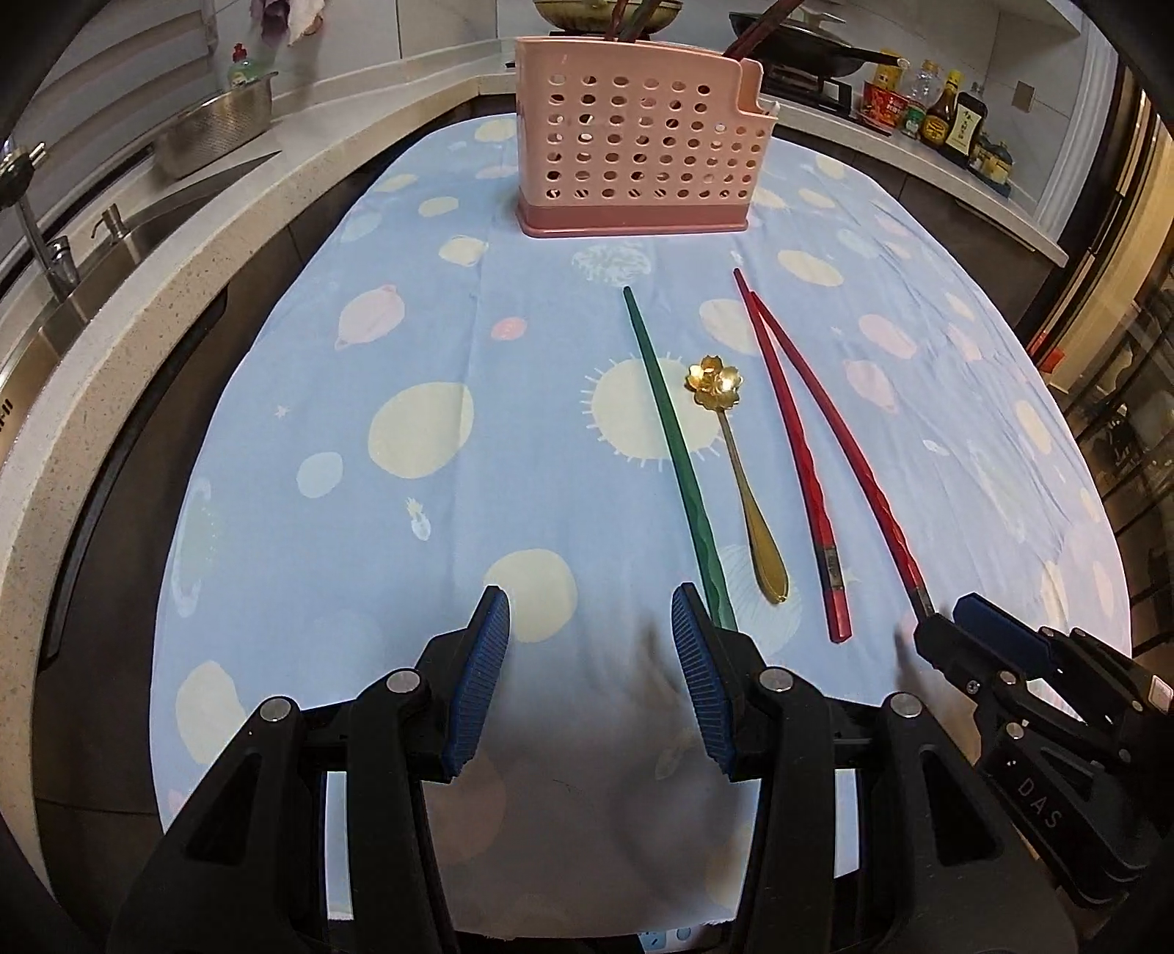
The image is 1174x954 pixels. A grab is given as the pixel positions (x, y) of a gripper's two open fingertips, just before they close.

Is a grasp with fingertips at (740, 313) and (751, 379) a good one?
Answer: No

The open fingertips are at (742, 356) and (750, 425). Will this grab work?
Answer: No

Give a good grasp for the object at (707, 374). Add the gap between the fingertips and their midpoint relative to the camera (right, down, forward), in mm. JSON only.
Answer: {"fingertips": [[707, 351], [718, 421]], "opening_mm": 47, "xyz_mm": [60, -44, 210]}

